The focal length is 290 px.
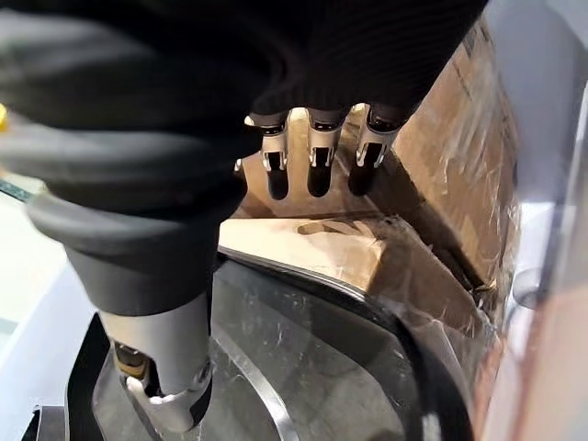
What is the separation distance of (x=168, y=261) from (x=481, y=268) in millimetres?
310

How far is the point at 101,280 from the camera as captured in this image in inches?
2.45

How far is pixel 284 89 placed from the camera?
0.249 feet

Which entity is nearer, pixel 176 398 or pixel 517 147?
pixel 176 398

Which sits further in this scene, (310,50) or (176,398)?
(176,398)

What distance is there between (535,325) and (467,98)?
304 millimetres

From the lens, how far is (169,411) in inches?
3.61

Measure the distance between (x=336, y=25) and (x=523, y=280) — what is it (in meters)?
0.479

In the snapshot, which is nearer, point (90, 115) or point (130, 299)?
point (90, 115)

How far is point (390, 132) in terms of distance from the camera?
12.0cm

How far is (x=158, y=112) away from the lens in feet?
0.156

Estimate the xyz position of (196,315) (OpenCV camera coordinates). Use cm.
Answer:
(-2.2, 2.1, 7.7)

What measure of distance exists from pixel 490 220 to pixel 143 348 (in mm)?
330

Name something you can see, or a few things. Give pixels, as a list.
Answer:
- taped carton (459, 166)

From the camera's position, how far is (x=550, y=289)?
1.226 ft

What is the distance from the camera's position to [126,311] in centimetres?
6.8

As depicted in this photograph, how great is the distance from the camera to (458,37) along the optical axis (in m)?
0.065

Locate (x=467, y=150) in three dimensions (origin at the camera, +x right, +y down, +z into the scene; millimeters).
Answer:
(166, -75, 257)
